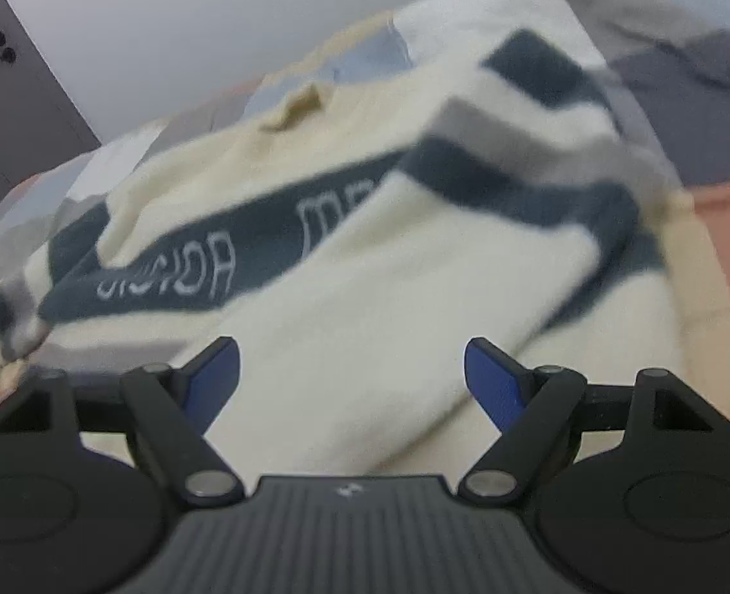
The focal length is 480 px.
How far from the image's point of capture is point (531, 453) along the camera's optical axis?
0.07 metres

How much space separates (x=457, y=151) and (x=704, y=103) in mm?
189

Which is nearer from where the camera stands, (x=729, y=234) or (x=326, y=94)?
(x=729, y=234)

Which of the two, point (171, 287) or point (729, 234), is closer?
point (729, 234)

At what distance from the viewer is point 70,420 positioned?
0.07 m

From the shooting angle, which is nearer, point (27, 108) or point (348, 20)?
point (348, 20)

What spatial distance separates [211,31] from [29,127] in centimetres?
79.4

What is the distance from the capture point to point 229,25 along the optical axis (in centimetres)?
99.4

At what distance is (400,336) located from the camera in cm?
24.5

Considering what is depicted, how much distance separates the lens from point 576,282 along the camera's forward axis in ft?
0.68

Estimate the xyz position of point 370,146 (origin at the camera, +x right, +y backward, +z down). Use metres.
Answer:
(0.004, -0.316, -0.103)

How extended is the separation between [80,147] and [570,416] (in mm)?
1628

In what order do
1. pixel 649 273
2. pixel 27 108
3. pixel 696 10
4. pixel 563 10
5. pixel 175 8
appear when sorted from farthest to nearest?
pixel 27 108 > pixel 175 8 > pixel 563 10 > pixel 696 10 > pixel 649 273

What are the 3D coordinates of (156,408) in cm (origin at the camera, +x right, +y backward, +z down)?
(-3.7, -7.8, 2.1)

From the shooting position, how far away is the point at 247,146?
1.327 ft

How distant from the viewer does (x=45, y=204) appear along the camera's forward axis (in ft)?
2.34

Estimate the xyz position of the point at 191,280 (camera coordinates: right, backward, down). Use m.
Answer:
(-0.125, -0.328, -0.010)

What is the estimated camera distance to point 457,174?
0.28 m

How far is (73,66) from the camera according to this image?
1080 millimetres

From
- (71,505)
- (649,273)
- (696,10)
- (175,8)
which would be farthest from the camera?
(175,8)

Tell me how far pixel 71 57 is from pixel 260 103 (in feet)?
3.17

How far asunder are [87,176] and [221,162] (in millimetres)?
458

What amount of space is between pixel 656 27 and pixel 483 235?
25.3 centimetres
